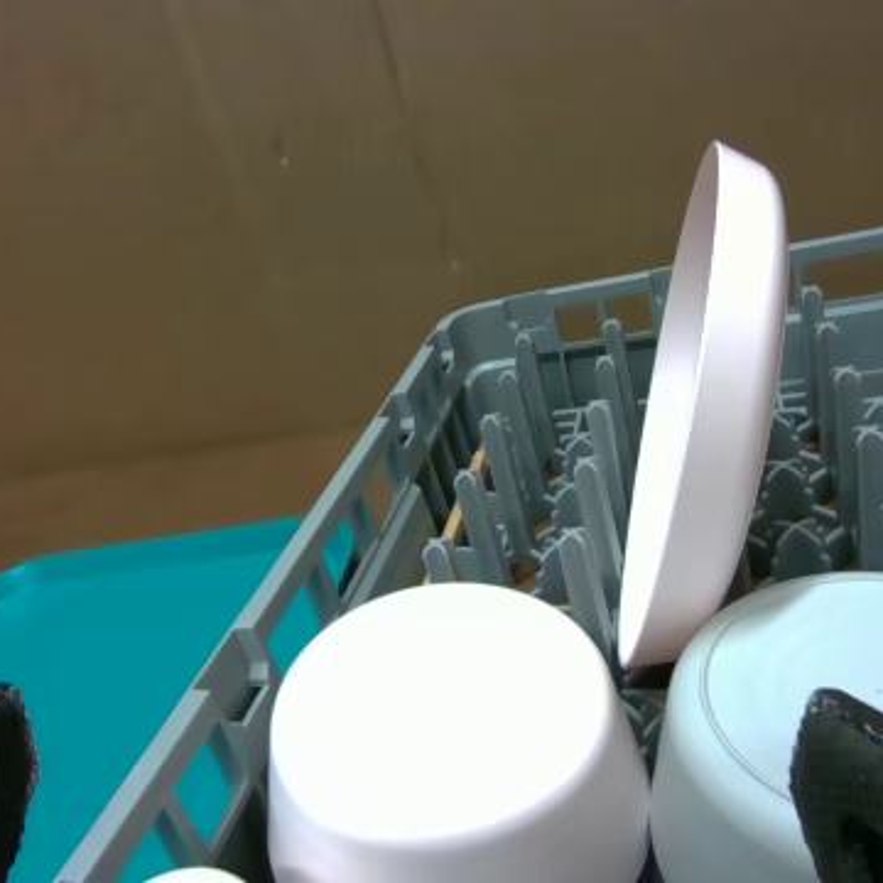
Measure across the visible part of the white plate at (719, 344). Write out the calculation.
Actual span ≈ 14.6 cm
Edge pixels: (666, 660), (752, 159)
Span in pixels = √((752 - 666)² + (660 - 159)²) = 508 px
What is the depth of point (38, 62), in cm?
59.5
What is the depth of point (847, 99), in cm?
47.8
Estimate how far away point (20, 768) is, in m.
0.093
